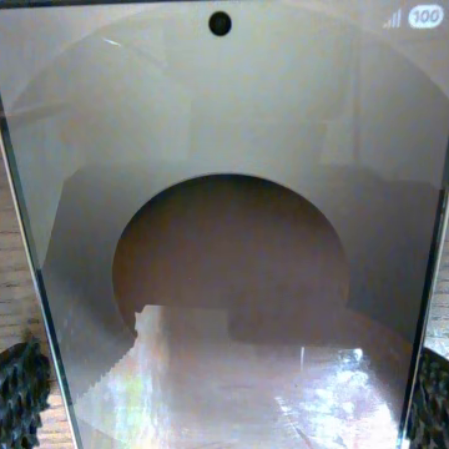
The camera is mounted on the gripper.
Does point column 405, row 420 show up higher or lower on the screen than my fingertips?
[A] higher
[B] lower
B
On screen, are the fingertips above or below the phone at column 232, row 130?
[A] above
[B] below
B
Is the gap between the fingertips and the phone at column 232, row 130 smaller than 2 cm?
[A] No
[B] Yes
A
